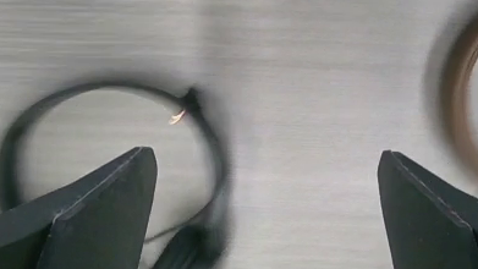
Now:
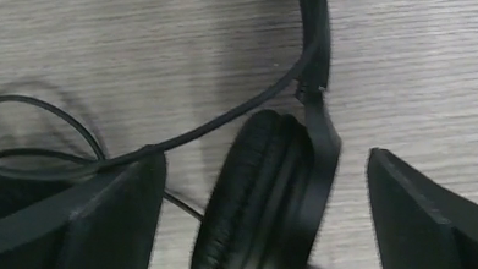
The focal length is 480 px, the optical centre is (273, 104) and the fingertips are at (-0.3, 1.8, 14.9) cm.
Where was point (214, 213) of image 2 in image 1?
out of view
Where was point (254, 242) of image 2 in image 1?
out of view
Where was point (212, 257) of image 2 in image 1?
out of view
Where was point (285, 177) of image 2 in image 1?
[191, 258]
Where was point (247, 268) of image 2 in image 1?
out of view
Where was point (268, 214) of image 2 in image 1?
out of view
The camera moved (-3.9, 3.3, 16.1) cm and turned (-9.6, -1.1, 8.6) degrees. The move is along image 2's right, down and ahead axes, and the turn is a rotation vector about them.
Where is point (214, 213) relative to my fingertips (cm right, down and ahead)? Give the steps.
Match in image 1: out of view, so can't triangulate
Depth ≈ 13.7 cm
Right of the camera = (x - centre x) * depth / focal length = (214 - 273) * 13.7 / 480 = -1.7 cm
Down from the camera = (y - centre y) * depth / focal length = (213 - 104) * 13.7 / 480 = 3.1 cm
From the fingertips = (right, down, depth) - fingertips = (-1.7, 3.1, 13.7) - (-0.3, 1.8, 14.9) = (-1.4, 1.3, -1.2) cm
Would closing now pinch that exact spot? yes
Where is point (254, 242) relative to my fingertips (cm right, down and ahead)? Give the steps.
Match in image 1: out of view, so can't triangulate
Depth ≈ 13.3 cm
Right of the camera = (x - centre x) * depth / focal length = (254 - 273) * 13.3 / 480 = -0.5 cm
Down from the camera = (y - centre y) * depth / focal length = (242 - 104) * 13.3 / 480 = 3.8 cm
From the fingertips = (right, down, depth) - fingertips = (-0.5, 3.8, 13.3) - (-0.3, 1.8, 14.9) = (-0.2, 2.0, -1.6) cm
Would closing now pinch that exact spot? maybe
